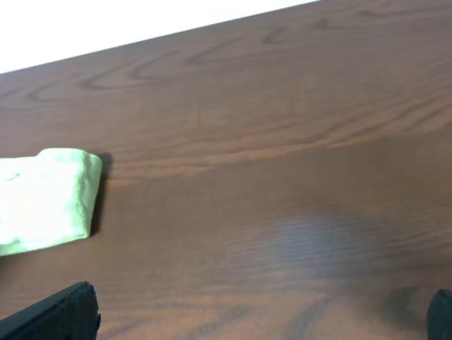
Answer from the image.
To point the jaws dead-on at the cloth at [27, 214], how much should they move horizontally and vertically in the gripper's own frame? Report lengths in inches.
Left: 10.9 in; down: 4.8 in
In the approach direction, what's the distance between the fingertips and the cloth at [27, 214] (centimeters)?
About 27.7 cm
